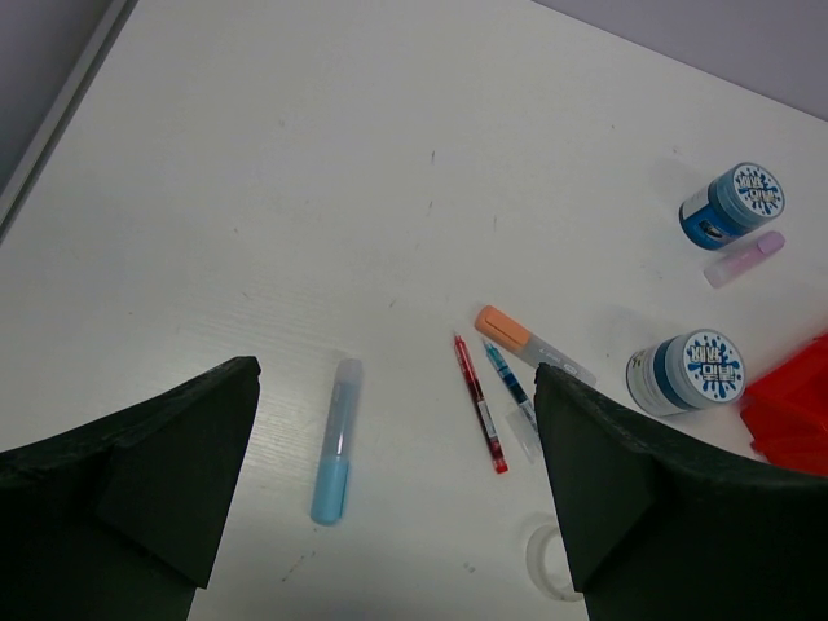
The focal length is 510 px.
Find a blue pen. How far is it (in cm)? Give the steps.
Location: (334, 462)
Edge pixels: (325, 525), (352, 359)
Span in pixels = √((352 − 325)² + (525 − 359)²) = 168 px
Physical span ≈ 12.2 cm
Depth = focal length × physical span ÷ span in pixels = 510 × 12.2 ÷ 168 = 37.0 cm
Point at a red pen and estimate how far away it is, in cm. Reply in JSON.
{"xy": [463, 359], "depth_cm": 42.3}
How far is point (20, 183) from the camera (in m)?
0.386
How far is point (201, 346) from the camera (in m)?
0.376
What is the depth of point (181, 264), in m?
0.391
